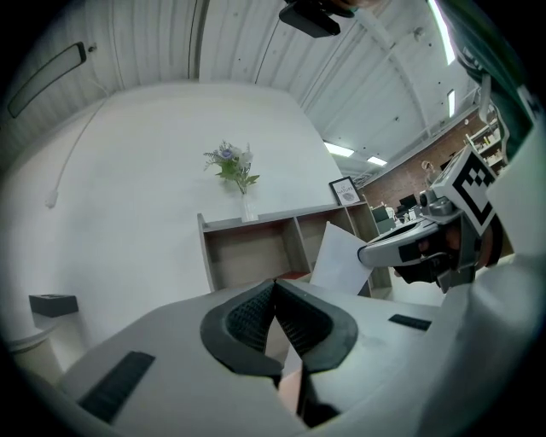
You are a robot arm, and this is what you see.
The distance from the camera to the paper at (340, 259) is 16.2 centimetres.
The Euclidean distance from the paper at (340, 259) to the surface at (276, 164) measures 58.7 centimetres.
A straight line from the surface at (270, 189) to the surface at (307, 222) would be 22.7 centimetres long.
The real-world distance between the surface at (270, 114) and the surface at (358, 163) is approximately 355.9 centimetres.
In the comparison between the surface at (276, 164) and the surface at (358, 163), the closer to the camera is the surface at (276, 164).
The surface at (307, 222) is at a depth of 59.1 centimetres.
